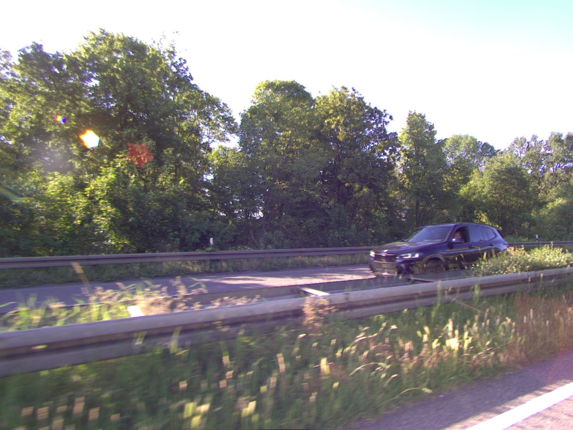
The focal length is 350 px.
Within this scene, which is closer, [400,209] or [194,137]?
[194,137]

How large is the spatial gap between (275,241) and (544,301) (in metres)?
13.9

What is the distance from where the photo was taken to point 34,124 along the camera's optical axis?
39337 millimetres

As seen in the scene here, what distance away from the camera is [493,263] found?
5973 mm

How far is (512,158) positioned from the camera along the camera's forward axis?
59.8 m

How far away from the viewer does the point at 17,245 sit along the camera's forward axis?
42.6 ft

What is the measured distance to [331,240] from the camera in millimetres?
19737

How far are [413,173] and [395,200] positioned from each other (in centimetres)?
4041

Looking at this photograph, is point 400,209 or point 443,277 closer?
point 443,277

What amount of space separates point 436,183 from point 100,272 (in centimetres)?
1977

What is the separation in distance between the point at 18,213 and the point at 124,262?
4.91m

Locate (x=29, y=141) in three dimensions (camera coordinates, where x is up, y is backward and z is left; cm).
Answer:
(713, -3554, 2574)

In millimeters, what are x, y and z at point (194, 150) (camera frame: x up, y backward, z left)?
(6911, -39472, 10244)

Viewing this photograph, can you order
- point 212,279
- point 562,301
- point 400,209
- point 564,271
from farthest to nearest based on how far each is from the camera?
point 400,209 → point 212,279 → point 564,271 → point 562,301

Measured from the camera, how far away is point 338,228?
20.2 meters

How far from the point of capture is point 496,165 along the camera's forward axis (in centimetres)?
5449

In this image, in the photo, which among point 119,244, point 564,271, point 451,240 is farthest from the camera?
point 119,244

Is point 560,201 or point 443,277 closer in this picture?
point 443,277

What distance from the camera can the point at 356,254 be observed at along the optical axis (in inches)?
661

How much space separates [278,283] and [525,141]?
222 ft

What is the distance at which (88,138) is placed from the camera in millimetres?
22650

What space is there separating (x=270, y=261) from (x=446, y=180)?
15.3 metres

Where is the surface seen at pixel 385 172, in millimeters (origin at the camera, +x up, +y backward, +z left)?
(2572, -22197, -6247)
